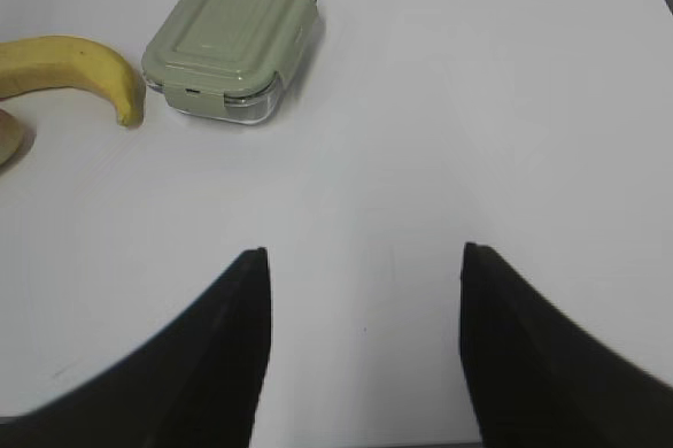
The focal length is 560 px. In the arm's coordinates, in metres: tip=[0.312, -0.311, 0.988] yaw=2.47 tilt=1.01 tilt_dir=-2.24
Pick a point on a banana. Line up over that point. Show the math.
Banana: at (41, 62)
Spot straight below the gripper: (361, 440)
Offset right in the image ≈ -0.244 m
Offset up in the image ≈ 0.270 m
Image right, in the arm's axes = (cos(yaw), sin(yaw)) = (cos(2.47), sin(2.47)) = (-0.783, 0.622)
Image up, in the arm's axes = (-sin(yaw), cos(yaw)) = (-0.622, -0.783)
Move = offset right × image right + offset up × image up = -0.244 × (-0.783, 0.622) + 0.270 × (-0.622, -0.783) = (0.023, -0.363) m
Target = tip + move = (0.312, -0.311) + (0.023, -0.363) = (0.335, -0.674) m
Length of the move = √(0.023² + (-0.363)²) = 0.364 m
Lined up before the move (within 0.02 m)? 0.364 ≥ 0.02, so no
